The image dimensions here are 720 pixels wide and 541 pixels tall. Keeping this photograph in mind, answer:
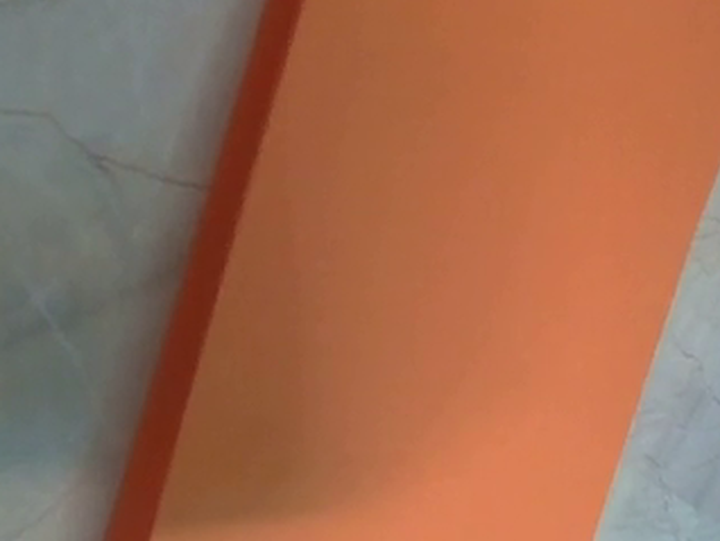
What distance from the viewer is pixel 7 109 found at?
65mm

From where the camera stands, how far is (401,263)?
10.4cm

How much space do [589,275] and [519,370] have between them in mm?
19

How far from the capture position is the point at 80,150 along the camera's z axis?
7.1 cm

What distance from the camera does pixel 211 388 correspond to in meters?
0.090

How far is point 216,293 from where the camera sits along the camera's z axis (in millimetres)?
86

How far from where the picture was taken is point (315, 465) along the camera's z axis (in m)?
0.106

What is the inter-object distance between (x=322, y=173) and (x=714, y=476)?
214 mm

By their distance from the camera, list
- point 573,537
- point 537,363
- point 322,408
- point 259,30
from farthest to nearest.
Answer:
point 573,537 → point 537,363 → point 322,408 → point 259,30

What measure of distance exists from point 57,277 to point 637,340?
0.114 meters

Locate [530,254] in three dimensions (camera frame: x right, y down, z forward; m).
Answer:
(0.023, -0.002, 0.124)

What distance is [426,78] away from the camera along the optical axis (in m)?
0.097

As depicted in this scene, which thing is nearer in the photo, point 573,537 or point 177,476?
point 177,476

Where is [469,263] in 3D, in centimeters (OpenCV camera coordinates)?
(1.4, -0.1, 11.4)

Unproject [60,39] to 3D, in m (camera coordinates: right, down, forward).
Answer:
(-0.023, -0.017, 0.067)

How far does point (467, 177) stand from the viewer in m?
0.108

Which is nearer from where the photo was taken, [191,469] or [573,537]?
[191,469]

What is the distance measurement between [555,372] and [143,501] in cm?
7.5

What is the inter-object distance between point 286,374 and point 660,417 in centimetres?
13.4

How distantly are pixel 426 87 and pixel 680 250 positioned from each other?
80 mm

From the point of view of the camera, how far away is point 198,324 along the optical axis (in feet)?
0.284

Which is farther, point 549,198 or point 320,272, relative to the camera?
point 549,198

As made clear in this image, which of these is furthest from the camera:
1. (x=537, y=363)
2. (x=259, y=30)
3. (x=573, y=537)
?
(x=573, y=537)
